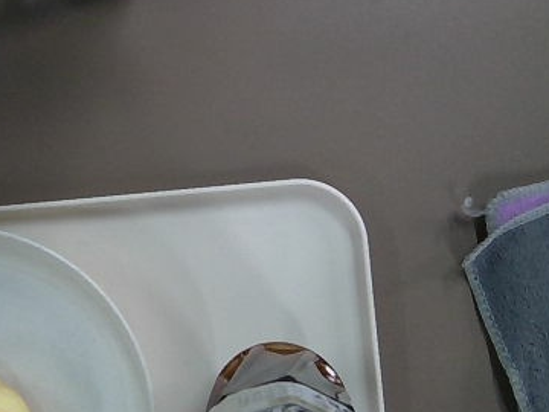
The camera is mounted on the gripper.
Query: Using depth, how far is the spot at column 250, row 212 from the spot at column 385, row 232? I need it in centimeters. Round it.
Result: 7
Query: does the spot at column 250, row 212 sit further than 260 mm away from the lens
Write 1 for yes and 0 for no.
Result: 1
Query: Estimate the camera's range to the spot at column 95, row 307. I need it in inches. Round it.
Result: 14
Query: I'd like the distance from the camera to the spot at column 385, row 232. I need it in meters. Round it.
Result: 0.37
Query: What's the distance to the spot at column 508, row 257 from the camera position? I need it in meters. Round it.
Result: 0.36
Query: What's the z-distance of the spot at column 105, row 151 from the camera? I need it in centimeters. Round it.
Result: 37
